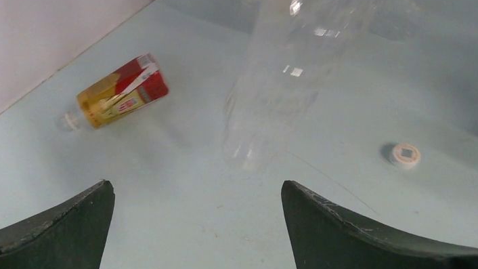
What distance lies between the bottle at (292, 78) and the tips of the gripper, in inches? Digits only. 15
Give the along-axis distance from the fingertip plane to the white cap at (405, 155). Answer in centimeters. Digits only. 14
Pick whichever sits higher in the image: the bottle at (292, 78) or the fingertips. the bottle at (292, 78)
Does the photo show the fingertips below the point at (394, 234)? no
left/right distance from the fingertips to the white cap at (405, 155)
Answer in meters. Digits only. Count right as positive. 0.26
